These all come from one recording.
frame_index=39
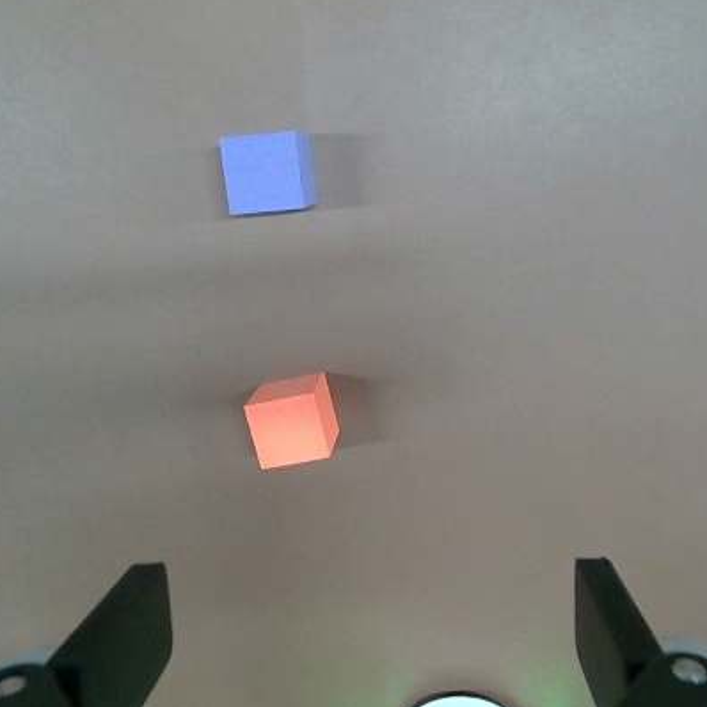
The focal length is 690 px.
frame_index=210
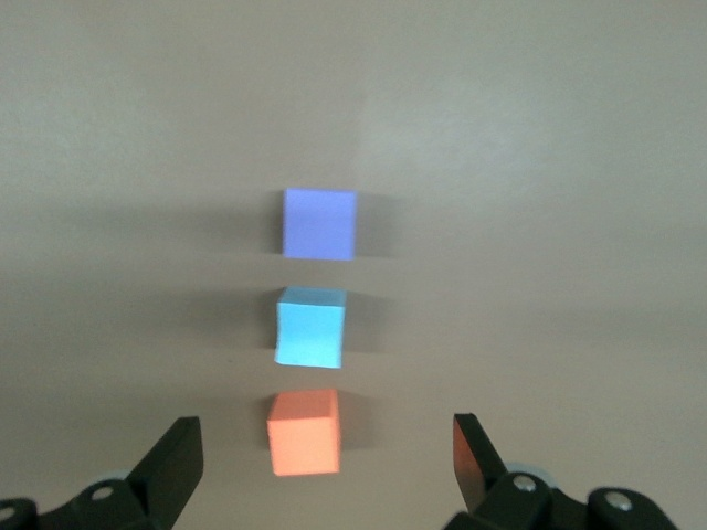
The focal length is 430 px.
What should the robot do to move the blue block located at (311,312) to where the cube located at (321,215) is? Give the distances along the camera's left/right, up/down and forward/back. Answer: 0.011 metres right; 0.083 metres up; 0.021 metres back.
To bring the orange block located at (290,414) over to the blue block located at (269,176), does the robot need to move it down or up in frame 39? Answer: Up.
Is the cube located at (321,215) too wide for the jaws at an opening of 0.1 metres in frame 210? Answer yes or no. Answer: No.
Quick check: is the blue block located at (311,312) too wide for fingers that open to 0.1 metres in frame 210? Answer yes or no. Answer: No.
